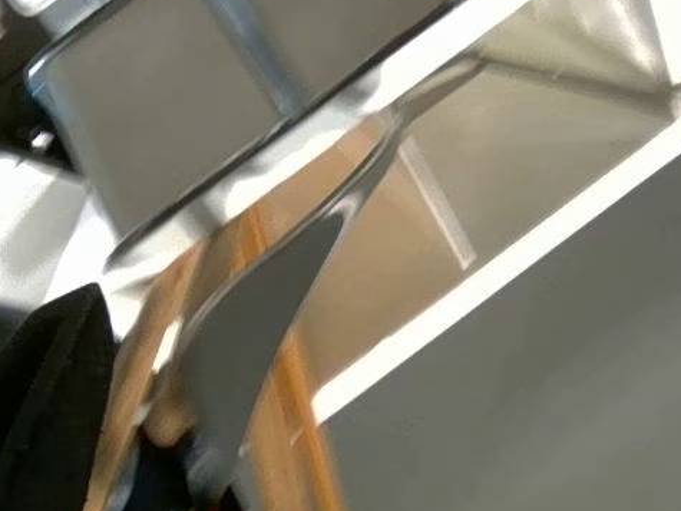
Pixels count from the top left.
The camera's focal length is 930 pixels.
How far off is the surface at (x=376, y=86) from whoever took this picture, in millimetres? 226
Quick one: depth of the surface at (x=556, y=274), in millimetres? 289
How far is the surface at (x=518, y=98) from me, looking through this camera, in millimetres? 269
